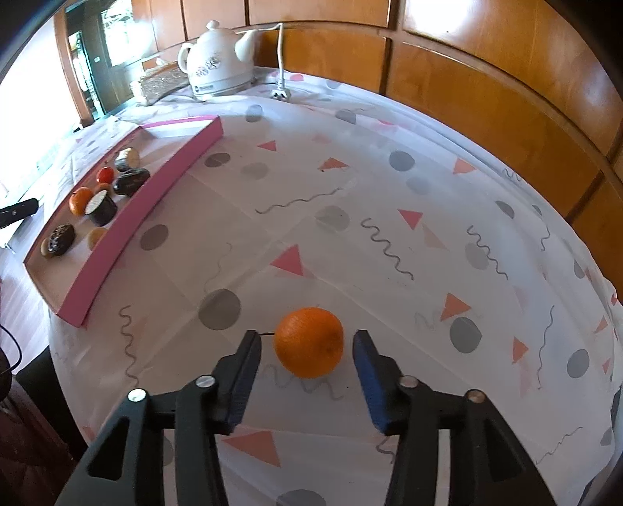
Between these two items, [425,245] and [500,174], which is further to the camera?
[500,174]

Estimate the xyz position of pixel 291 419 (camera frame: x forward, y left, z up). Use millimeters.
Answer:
(126, 9, -90)

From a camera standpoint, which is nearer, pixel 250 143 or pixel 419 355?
pixel 419 355

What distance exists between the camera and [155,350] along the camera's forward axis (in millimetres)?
141

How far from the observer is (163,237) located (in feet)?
0.628

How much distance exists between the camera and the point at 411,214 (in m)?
0.215

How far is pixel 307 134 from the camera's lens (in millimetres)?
278

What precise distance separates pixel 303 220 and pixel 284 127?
0.175 m

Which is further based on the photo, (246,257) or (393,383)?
(246,257)

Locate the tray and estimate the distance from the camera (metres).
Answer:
[128,229], 0.181 metres

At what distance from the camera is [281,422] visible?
0.125m

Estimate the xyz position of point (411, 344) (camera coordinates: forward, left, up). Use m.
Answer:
(0.153, -0.075, -0.052)

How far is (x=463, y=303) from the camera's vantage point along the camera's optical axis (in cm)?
16.8

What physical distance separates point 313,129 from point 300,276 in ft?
0.711

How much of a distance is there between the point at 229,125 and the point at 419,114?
0.298 metres

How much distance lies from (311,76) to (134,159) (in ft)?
1.177

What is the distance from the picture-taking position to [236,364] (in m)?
0.086

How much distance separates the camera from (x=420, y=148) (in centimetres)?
23.7
